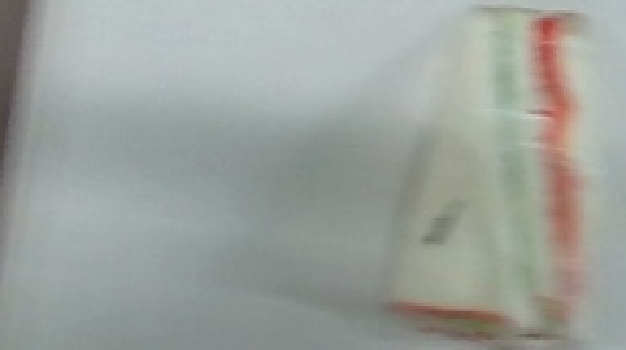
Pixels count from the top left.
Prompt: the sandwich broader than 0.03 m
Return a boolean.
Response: True

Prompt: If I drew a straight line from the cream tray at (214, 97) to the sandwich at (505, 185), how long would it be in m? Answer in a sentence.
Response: The estimated distance from the sandwich to the cream tray is 0.133 m.

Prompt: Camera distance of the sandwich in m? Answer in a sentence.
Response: The range from the camera to the sandwich is 0.440 m.

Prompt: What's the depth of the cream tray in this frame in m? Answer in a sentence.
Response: From the lens, the cream tray is about 0.428 m away.

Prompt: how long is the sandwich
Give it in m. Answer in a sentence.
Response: Based on the photo, the length of the sandwich is estimated at 0.145 m.

